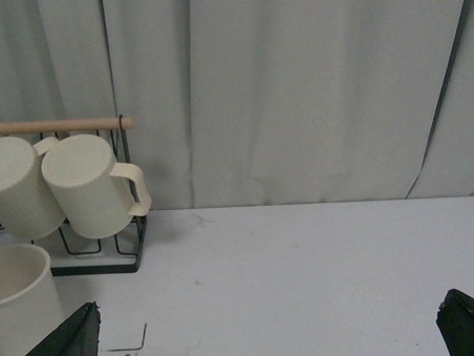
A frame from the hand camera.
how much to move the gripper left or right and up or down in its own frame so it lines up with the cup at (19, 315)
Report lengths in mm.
left by 184 mm; down by 193 mm
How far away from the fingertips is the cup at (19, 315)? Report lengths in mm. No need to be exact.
330 mm
